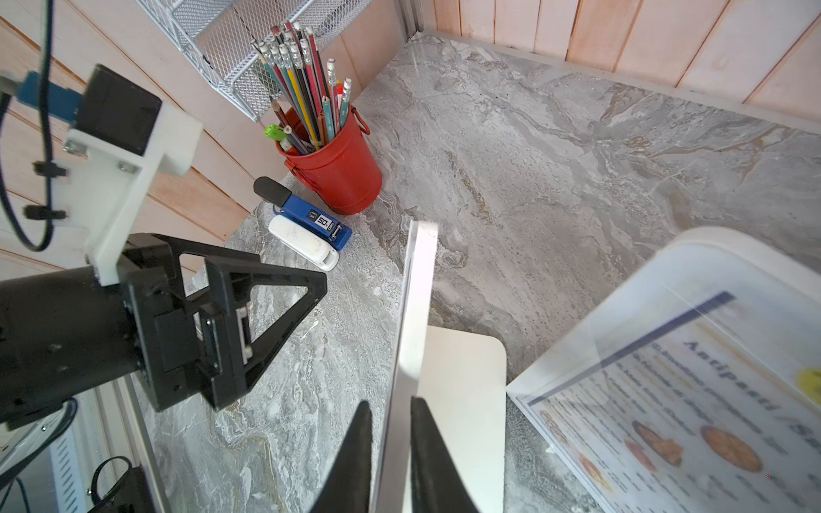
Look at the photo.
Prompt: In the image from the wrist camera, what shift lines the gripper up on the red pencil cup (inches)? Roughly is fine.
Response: Left: 3 inches, then up: 1 inch.

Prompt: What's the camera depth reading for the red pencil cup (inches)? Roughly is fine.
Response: 13 inches.

